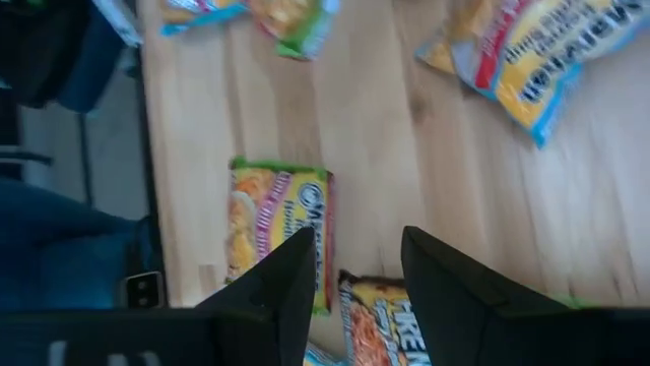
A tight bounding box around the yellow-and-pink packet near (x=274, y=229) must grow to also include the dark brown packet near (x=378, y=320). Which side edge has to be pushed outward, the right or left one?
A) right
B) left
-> A)
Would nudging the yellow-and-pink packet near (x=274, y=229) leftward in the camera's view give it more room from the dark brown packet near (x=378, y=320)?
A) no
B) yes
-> B)
